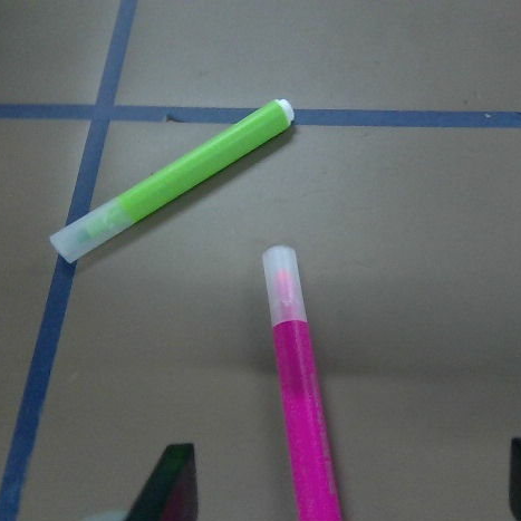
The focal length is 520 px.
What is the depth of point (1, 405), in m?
0.225
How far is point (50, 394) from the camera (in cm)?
22.6
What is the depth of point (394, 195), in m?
0.254
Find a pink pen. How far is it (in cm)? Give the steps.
Pixel: (312, 471)
Edges: (281, 394), (318, 389)
Size in pixels = sqrt((318 - 281)**2 + (394 - 389)**2) = 37 px
Real size ~ 1.5 cm
Depth = focal length * real size / size in pixels = 520 * 1.5 / 37 = 21.1 cm
